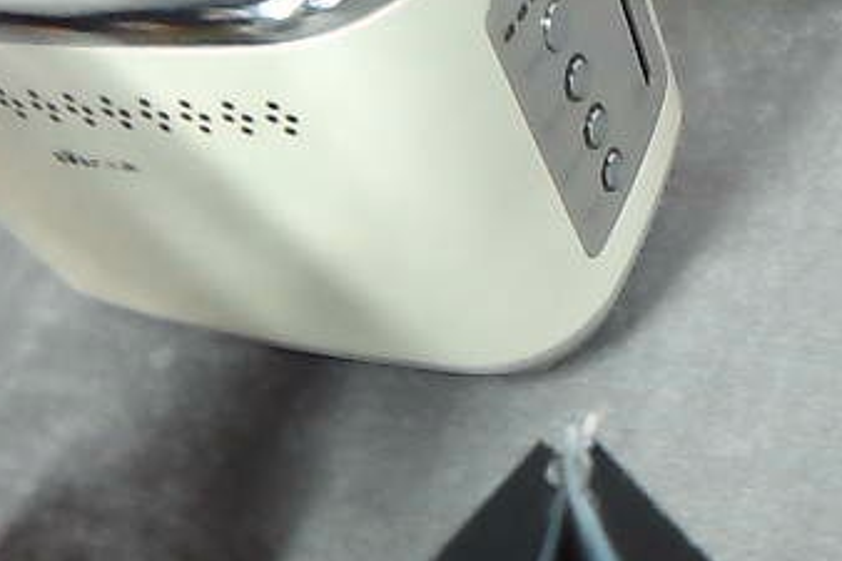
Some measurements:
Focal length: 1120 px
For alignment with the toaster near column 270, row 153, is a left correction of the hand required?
yes
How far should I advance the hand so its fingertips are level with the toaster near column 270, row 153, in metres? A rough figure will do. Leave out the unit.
0.17
